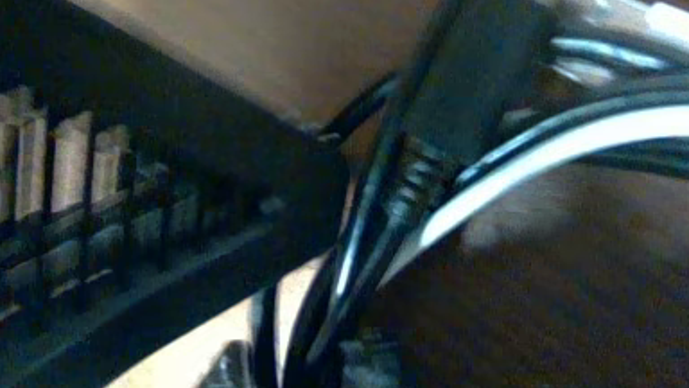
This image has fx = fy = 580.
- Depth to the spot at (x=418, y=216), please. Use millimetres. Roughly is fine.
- About 84 mm.
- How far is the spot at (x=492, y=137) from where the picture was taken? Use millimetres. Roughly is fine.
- 82 mm, roughly.
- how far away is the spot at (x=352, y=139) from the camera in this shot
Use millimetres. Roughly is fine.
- The depth is 102 mm.
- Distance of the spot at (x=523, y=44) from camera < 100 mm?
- yep
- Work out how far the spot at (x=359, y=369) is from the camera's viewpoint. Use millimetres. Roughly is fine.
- Maybe 84 mm.
